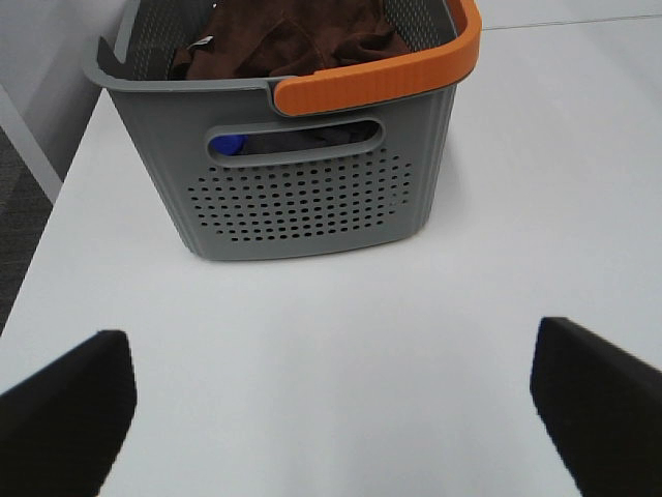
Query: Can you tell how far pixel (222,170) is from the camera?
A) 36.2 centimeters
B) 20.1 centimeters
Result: A) 36.2 centimeters
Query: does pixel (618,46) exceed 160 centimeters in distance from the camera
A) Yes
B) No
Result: B) No
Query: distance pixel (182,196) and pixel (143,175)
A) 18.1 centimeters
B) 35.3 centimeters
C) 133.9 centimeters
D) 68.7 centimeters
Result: A) 18.1 centimeters
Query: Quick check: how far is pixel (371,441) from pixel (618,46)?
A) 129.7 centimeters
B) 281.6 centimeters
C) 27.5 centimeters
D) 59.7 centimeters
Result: D) 59.7 centimeters
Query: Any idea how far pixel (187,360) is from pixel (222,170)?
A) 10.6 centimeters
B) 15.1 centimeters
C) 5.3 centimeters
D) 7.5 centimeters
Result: B) 15.1 centimeters
